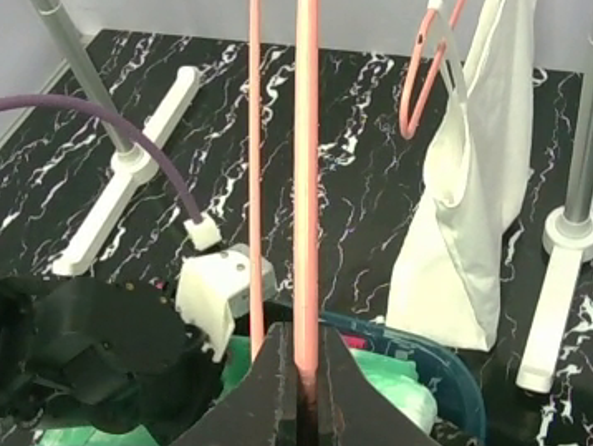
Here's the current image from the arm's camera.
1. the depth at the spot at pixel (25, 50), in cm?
110.4
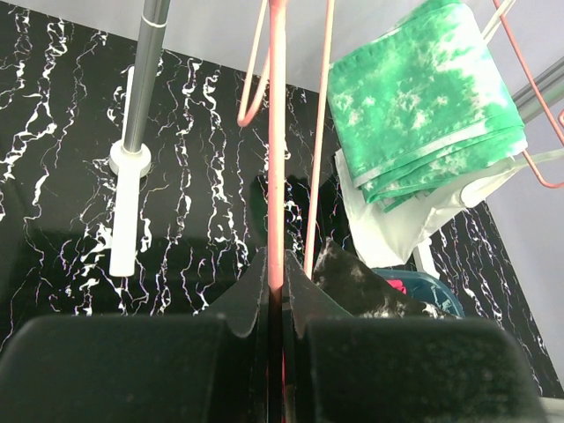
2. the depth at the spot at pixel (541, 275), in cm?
77.3
